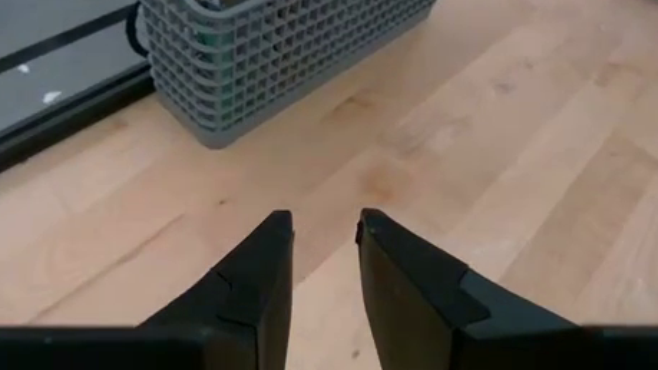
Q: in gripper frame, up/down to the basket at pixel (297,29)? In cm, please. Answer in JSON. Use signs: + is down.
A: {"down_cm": -2.7}
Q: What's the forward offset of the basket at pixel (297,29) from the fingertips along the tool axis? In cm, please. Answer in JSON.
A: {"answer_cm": 24.4}
